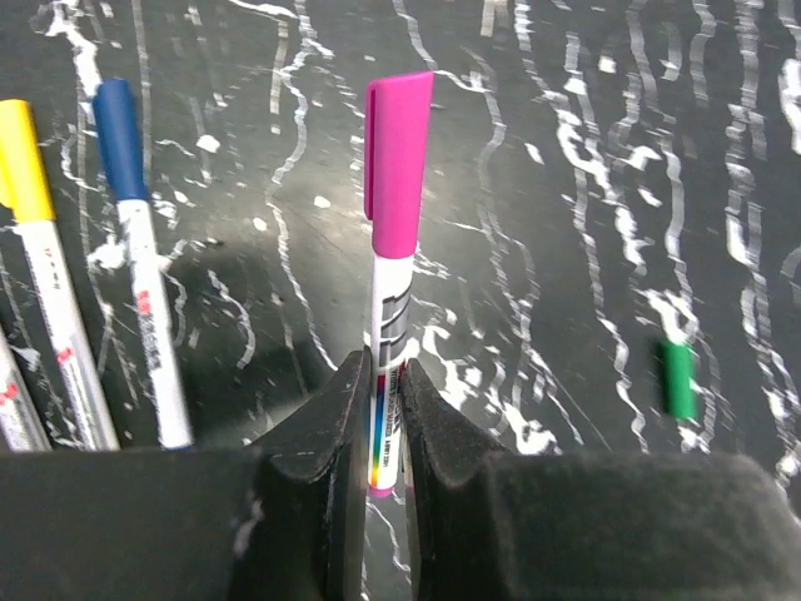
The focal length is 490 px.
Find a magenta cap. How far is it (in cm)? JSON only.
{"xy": [398, 100], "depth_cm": 8.3}
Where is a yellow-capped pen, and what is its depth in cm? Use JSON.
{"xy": [23, 182], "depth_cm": 16.6}
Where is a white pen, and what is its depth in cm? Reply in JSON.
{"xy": [115, 115], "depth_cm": 17.1}
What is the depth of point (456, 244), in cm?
22.1
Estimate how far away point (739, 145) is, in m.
0.26
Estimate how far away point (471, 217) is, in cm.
22.2
